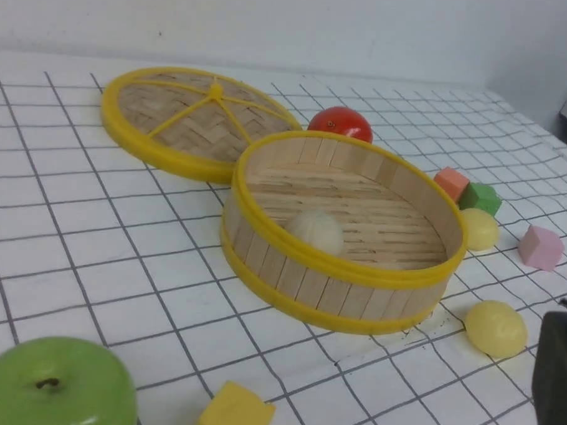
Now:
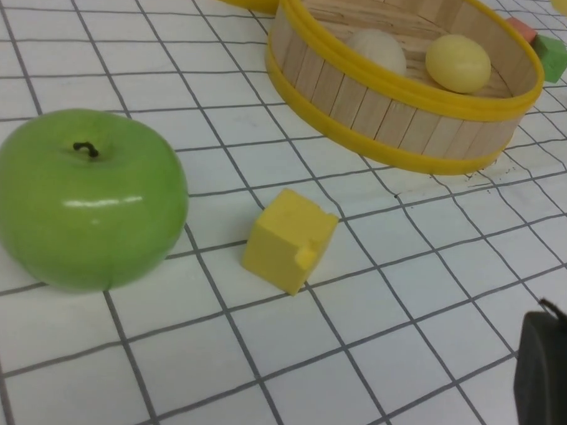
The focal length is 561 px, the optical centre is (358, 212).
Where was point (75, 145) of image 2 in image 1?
[38, 384]
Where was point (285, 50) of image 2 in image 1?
[236, 230]
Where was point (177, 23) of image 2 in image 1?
[139, 206]
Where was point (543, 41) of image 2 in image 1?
[474, 188]
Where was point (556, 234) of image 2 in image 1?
[486, 386]
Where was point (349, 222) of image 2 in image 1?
[291, 398]
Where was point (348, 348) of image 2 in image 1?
out of view
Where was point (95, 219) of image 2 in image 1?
out of view
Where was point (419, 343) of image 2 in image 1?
out of view
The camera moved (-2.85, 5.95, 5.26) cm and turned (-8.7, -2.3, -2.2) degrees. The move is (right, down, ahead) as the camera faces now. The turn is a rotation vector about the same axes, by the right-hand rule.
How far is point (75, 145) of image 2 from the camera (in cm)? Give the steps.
Match in image 1: (38, 384)
Lens distortion: small
Corrected for the turn = (38, 384) rotated by (8.7, 2.3, 2.2) degrees = (72, 281)
Parallax in y = 281 - 145 = 136 px
Pixels from centre = 281 - 212 = 69 px
Depth = (focal length · move down - pixels from centre · move ahead) / parallax = (561 · 5.95 - 69 · 5.26) / 136 = (3337.95 - 362.94) / 136 = 2975.01 / 136 = 21.9 cm
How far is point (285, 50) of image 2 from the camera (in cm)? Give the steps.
Match in image 1: (236, 230)
Lens distortion: small
Corrected for the turn = (236, 230) rotated by (8.7, 2.3, 2.2) degrees = (260, 140)
Parallax in y = 140 - 50 = 90 px
Pixels from centre = 140 - 212 = -72 px
Depth = (focal length · move down - pixels from centre · move ahead) / parallax = (561 · 5.95 - (-72) · 5.26) / 90 = (3337.95 - (-378.72)) / 90 = 3716.67 / 90 = 41.3 cm
